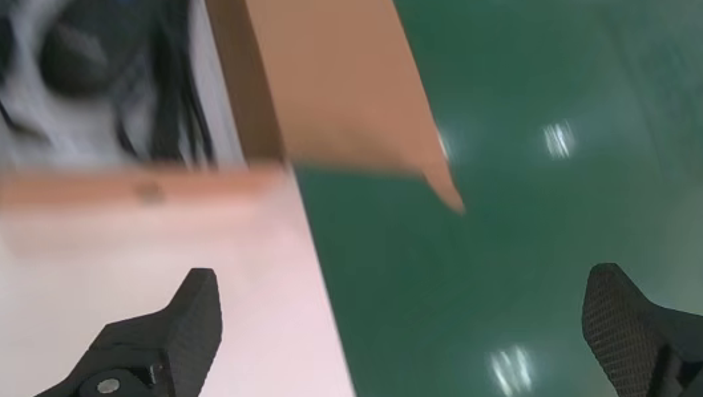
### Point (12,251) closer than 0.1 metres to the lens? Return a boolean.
False

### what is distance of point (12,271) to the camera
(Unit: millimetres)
Around 334 millimetres.

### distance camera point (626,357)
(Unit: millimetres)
Around 122 millimetres.

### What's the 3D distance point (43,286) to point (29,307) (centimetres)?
Around 1.5 centimetres.

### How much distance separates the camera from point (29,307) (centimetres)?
Around 32.8 centimetres.

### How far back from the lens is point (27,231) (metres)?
Around 0.347 metres.

